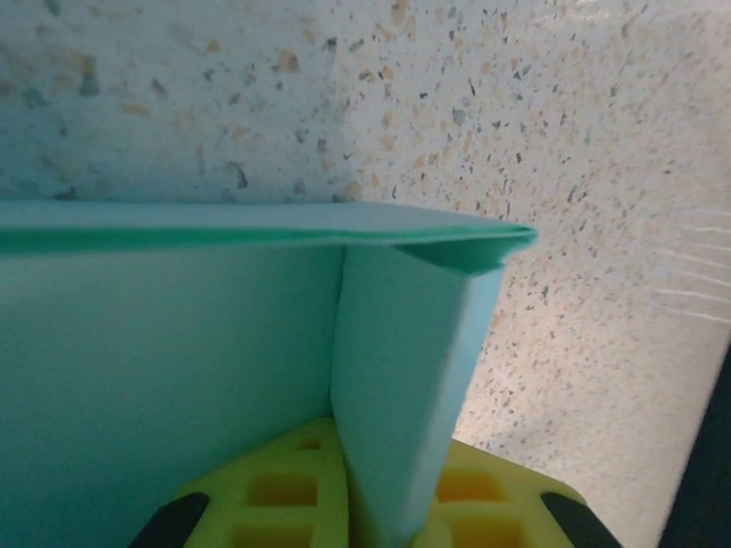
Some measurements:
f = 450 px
> Is point (252, 393) less than 6cm out from the lens?
nope
> point (121, 203) vs point (669, 483), which is further away
Point (669, 483) sits farther back.
> Between point (536, 444) and point (416, 202), which is nearer the lens?
Point (416, 202), it seems.
> Please tell me the depth of point (201, 505) as seen from the camera. Answer in cm.
About 6.1cm from the camera.
> i need the depth for point (479, 199)
Answer in cm.
It's roughly 10.8cm from the lens.
> What's the straight distance from point (252, 393) over to point (536, 444) (cm)?
About 13.5cm.
> Between point (201, 505) and point (669, 483), how far is it (cm)?
That's roughly 48.2cm.
